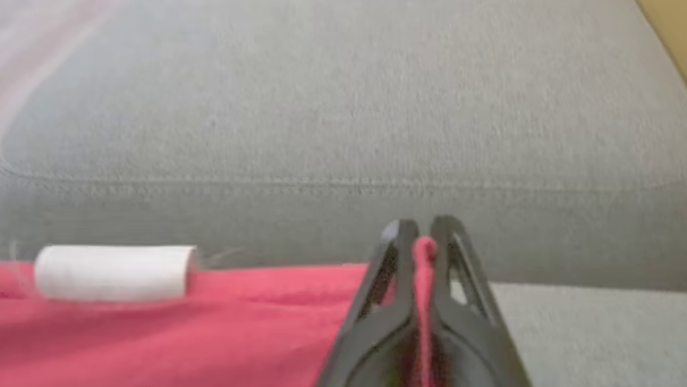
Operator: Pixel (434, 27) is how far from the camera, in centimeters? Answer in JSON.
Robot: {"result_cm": 45.3}
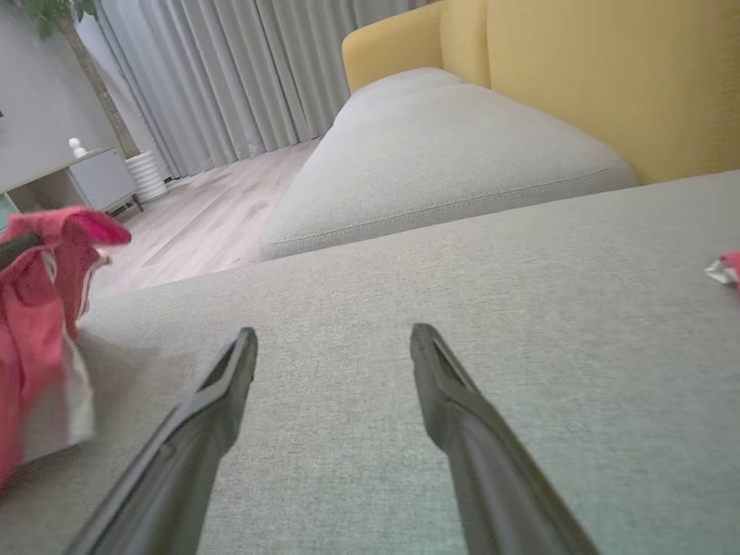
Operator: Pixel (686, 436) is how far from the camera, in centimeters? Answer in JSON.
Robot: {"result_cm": 14.7}
